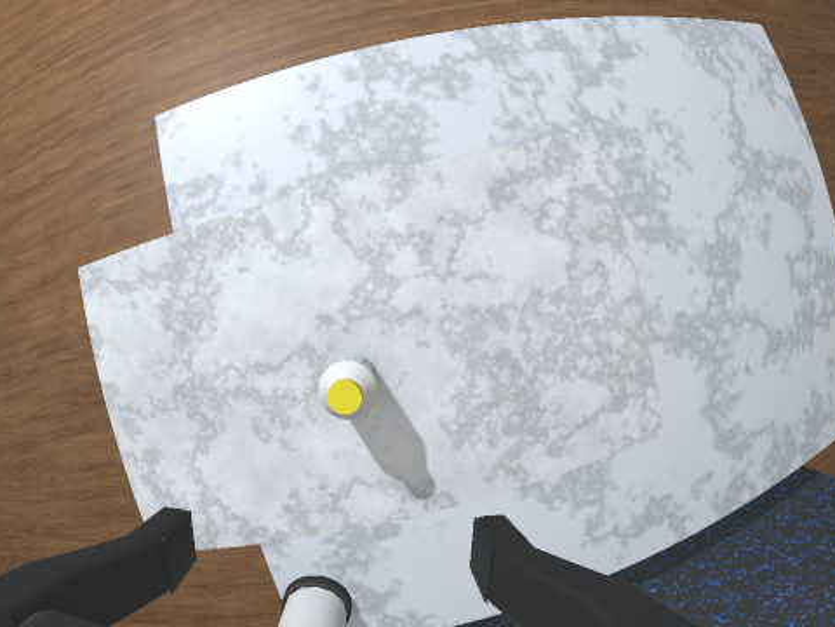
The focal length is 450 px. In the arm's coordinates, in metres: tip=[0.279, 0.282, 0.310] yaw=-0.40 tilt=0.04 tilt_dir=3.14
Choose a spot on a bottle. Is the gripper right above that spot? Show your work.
Bottle: pixel (348, 387)
Where the gripper would land: (364, 392)
Offset right in the image: about -0.013 m
Offset up in the image: about 0.008 m
Image right, in the arm's axes = (cos(yaw), sin(yaw)) = (cos(-0.40), sin(-0.40)) = (0.921, -0.389)
Image up, in the arm's axes = (-sin(yaw), cos(yaw)) = (0.389, 0.921)
Move = offset right * image right + offset up * image up = -0.013 * (0.921, -0.389) + 0.008 * (0.389, 0.921) = (-0.009, 0.012) m
New position = tip + move = (0.279, 0.282) + (-0.009, 0.012) = (0.270, 0.294) m
Length of the move = sqrt((-0.009)^2 + 0.012^2) = 0.015 m
Lined up (within 0.02 m)? 0.015 < 0.02, so yes
